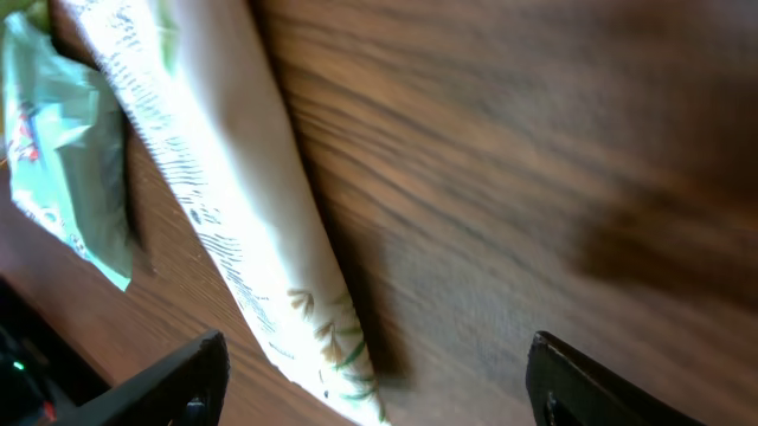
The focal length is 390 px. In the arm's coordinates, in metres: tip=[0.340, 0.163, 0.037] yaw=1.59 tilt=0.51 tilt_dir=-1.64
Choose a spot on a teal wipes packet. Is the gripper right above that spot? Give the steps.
Teal wipes packet: at (62, 111)
Spot straight below the gripper: (440, 269)
Offset right in the picture ≈ -0.177 m
Offset up in the picture ≈ 0.044 m
Picture right, in the arm's axes = (cos(yaw), sin(yaw)) = (cos(1.59), sin(1.59)) = (-0.019, 1.000)
Picture up, in the arm's axes = (-sin(yaw), cos(yaw)) = (-1.000, -0.019)
Move = offset right · picture right + offset up · picture up = -0.177 · (-0.019, 1.000) + 0.044 · (-1.000, -0.019) = (-0.041, -0.178) m
Goal = tip + move = (0.340, 0.163) + (-0.041, -0.178) = (0.299, -0.015) m
Distance to move = √((-0.041)² + (-0.178)²) = 0.183 m
Lined up (within 0.02 m)? 0.183 ≥ 0.02, so no
